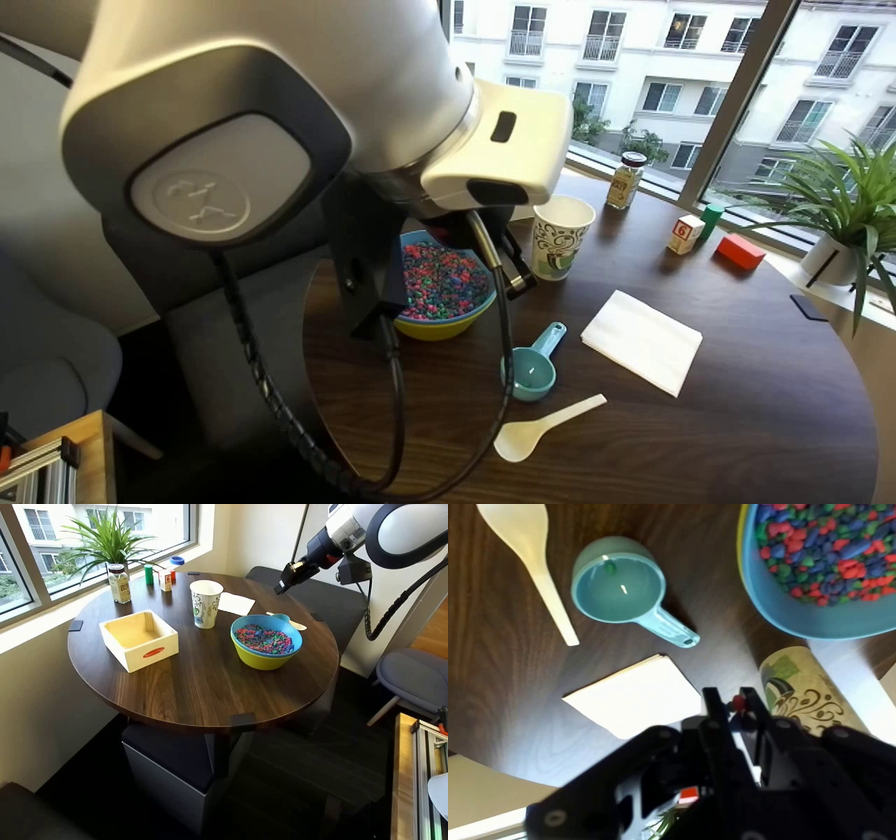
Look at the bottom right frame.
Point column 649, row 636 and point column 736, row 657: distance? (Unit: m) 0.101 m
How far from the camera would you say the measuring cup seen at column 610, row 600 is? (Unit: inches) 9.7 in
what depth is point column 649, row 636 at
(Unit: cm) 31.4 cm
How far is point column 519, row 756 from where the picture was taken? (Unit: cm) 45.6 cm
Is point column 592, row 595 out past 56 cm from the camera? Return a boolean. false
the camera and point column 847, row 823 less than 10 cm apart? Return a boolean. true
